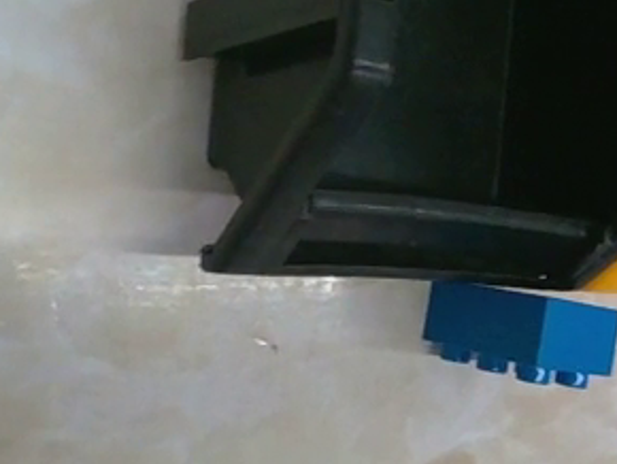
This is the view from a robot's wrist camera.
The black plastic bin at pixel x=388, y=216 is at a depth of 19.3 cm.
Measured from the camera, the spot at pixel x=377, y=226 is 19.5 cm away.
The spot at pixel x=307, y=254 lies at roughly 19.2 cm from the camera.
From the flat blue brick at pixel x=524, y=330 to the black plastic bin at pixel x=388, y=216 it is 5.8 cm.
